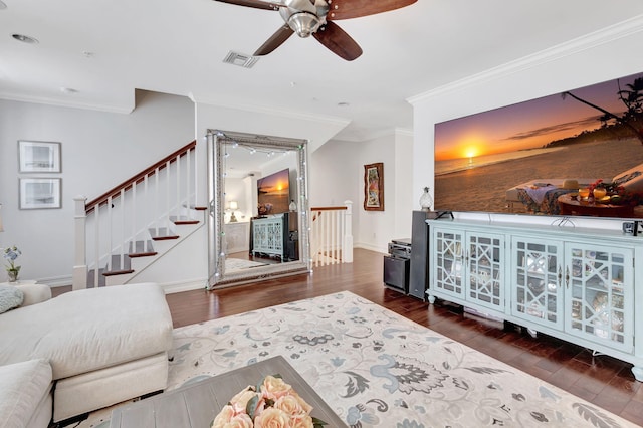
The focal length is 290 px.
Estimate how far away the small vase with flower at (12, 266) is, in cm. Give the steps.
Opposite edges: (8, 246), (17, 281)
True size ≈ 34.1 cm
Apparent size = √((17 − 8)² + (281 − 246)²) = 36 px
Depth = focal length × true size ÷ apparent size = 290 × 34.1 ÷ 36 = 274.7 cm
